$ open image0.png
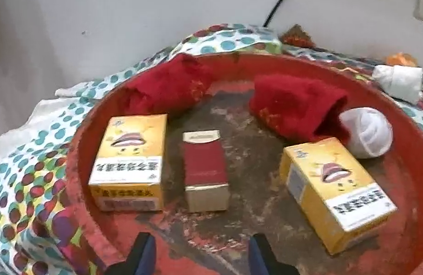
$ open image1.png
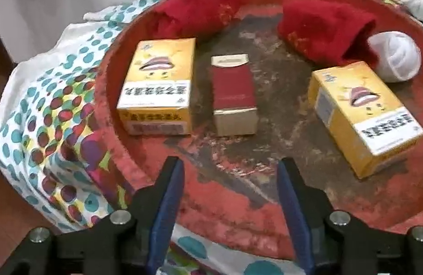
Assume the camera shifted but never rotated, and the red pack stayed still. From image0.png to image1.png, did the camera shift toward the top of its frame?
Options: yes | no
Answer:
no
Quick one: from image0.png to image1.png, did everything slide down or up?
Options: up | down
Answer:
up
